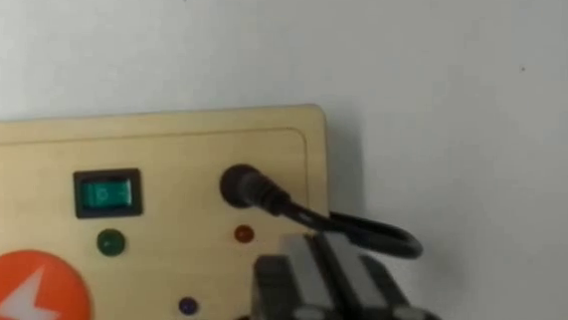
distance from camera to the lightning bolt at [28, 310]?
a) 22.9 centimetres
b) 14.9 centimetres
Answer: a) 22.9 centimetres
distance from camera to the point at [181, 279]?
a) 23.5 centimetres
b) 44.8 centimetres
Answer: a) 23.5 centimetres
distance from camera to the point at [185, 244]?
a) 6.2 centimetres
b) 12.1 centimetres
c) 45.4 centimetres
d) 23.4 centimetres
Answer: d) 23.4 centimetres
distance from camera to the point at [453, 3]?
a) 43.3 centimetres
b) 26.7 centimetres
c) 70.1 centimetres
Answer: b) 26.7 centimetres
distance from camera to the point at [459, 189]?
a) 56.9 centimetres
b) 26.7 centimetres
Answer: b) 26.7 centimetres
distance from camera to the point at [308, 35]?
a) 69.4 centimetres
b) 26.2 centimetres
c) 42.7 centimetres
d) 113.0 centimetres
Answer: b) 26.2 centimetres
